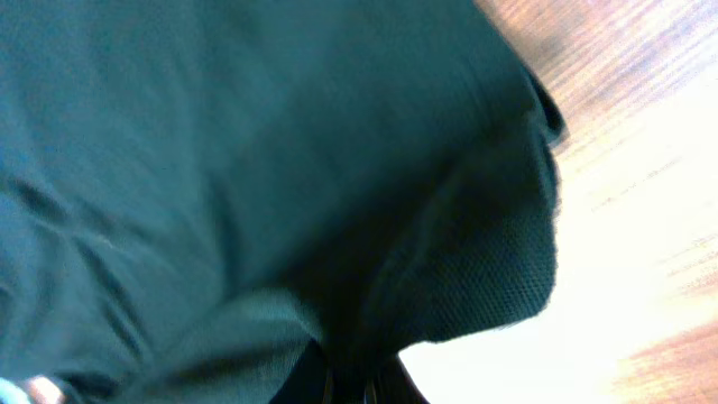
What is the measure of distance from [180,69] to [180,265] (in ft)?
0.474

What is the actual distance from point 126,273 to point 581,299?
32.6cm

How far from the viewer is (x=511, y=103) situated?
0.147 metres

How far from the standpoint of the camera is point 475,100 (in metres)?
0.152

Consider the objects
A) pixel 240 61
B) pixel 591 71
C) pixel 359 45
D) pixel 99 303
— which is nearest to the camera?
pixel 591 71

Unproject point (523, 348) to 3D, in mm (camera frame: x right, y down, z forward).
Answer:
(91, 80, 197)

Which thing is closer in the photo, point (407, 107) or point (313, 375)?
point (313, 375)

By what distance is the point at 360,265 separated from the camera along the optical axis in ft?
0.654

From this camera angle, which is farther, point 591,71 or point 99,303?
point 99,303

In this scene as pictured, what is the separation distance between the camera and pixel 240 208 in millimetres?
224

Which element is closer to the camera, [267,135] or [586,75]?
[586,75]

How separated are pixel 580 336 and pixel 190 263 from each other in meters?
0.249

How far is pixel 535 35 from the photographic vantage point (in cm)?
13.7

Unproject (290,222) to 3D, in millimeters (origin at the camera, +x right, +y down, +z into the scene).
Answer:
(-39, 13, 214)

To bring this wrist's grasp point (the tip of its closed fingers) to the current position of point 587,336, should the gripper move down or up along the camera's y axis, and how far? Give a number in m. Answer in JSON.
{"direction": "down", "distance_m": 0.033}

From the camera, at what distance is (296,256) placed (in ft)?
0.729

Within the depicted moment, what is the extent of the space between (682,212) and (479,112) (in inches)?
3.52

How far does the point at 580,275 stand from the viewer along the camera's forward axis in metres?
0.169

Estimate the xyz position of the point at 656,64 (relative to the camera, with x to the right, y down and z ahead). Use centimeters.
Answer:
(10.7, -4.8, 12.8)

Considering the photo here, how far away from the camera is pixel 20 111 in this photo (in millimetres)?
260

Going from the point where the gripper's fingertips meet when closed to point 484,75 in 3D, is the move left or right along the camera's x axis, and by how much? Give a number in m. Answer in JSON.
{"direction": "right", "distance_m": 0.052}

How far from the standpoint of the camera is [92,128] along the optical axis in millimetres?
244

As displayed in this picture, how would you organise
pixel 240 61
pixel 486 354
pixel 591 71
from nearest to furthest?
1. pixel 591 71
2. pixel 240 61
3. pixel 486 354

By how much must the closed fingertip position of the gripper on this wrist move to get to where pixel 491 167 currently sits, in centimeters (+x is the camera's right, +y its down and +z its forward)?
(5.7, -4.8, 5.5)

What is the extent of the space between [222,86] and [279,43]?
4.3cm

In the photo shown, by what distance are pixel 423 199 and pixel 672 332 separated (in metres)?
0.129

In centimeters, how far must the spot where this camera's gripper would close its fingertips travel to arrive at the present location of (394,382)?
3.5
